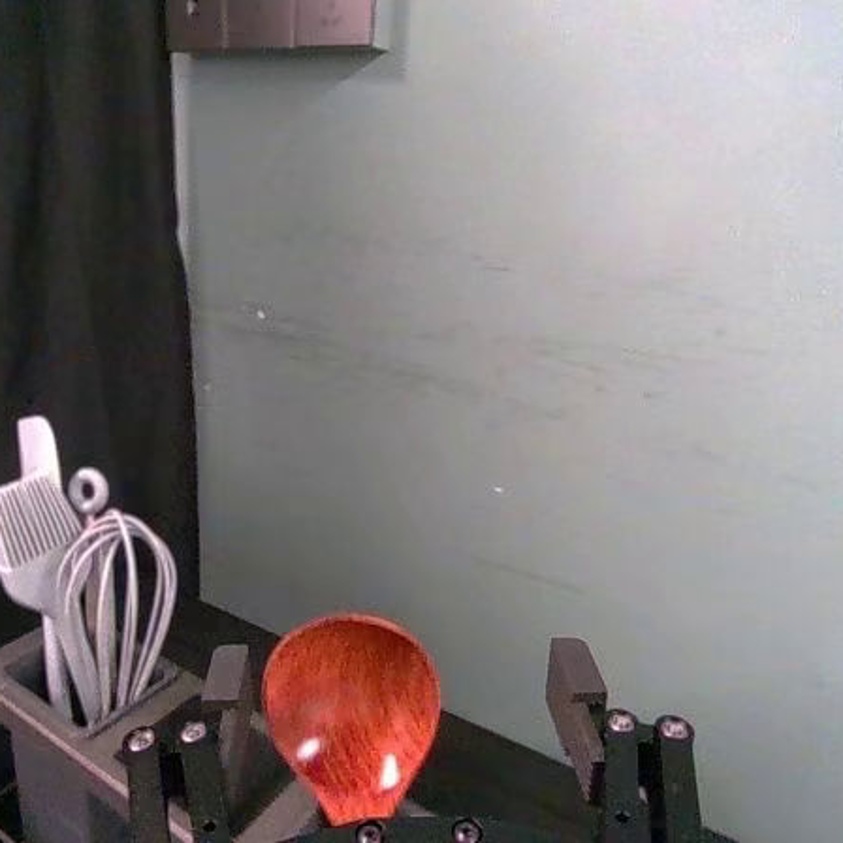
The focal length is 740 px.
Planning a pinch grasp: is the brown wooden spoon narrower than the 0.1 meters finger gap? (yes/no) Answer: Yes.
